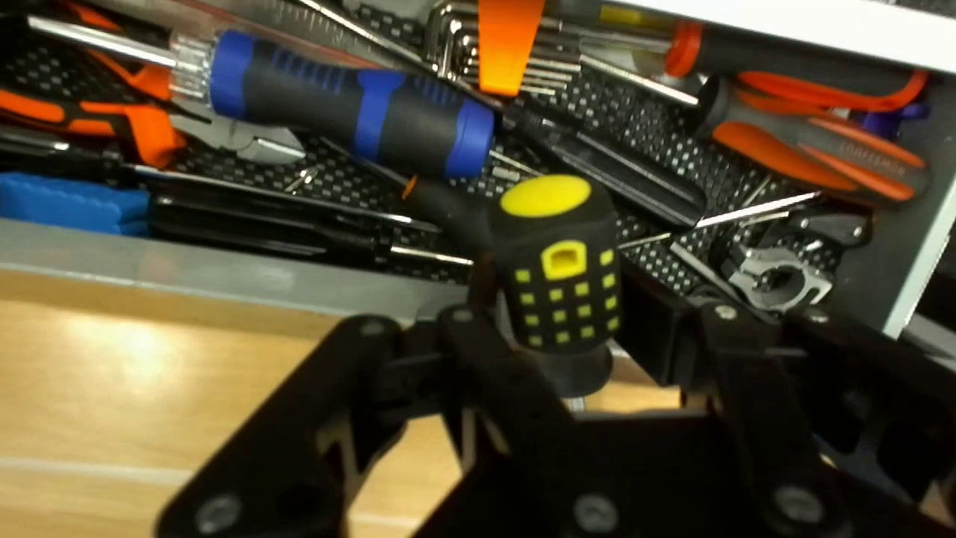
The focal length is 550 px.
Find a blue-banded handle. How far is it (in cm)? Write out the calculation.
Position in the image: (390, 113)
Endpoints: (210, 74), (491, 142)
Apparent size = √((491 − 210)² + (142 − 74)²) = 289 px
Physical size ≈ 11.2 cm
Distance from the camera = focal length × physical size ÷ apparent size = 550 × 11.2 ÷ 289 = 21.3 cm
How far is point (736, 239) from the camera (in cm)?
28.1
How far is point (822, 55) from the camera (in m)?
0.22
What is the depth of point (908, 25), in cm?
18.8
